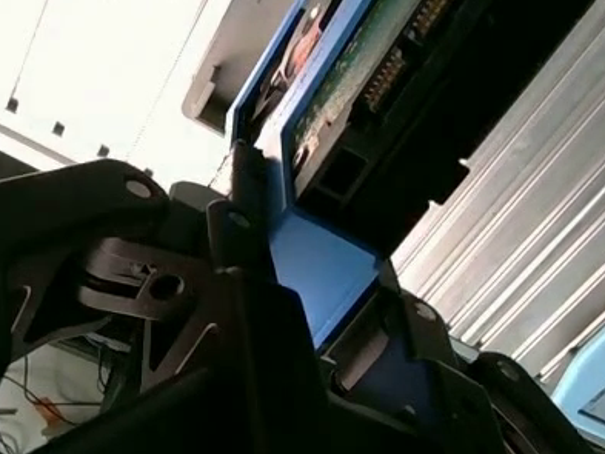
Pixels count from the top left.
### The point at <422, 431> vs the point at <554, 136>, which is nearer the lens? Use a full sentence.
Between the point at <554, 136> and the point at <422, 431>, the nearer to the camera turns out to be the point at <422, 431>.

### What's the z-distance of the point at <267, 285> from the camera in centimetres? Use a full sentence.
The picture puts the point at <267, 285> at a depth of 9.5 cm.

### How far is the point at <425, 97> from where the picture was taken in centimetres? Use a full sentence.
The depth at the point at <425, 97> is 11.5 cm.

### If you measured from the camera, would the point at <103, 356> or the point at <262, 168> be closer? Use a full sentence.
Weighing the point at <103, 356> against the point at <262, 168> for camera distance, the nearer is the point at <262, 168>.

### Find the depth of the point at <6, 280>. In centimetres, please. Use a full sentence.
Along the camera's viewing axis, the point at <6, 280> is 8.0 cm out.

